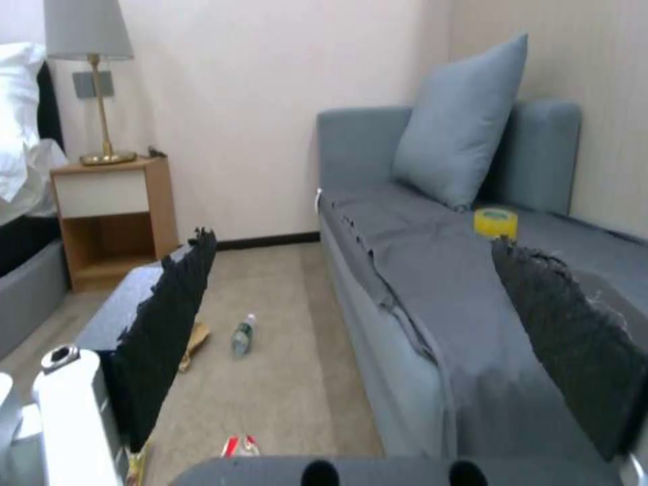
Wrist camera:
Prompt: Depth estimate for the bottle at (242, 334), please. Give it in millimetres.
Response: It's roughly 1118 mm from the lens.

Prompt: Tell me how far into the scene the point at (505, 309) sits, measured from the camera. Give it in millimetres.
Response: Roughly 617 mm from the viewpoint.

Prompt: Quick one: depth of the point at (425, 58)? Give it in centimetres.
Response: 186.7 cm or so.

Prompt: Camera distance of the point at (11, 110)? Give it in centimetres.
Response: I'd estimate 141.4 cm.

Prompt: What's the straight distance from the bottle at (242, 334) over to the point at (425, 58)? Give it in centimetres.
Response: About 153.4 cm, straight-line.

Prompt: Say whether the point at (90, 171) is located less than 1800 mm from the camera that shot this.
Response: yes

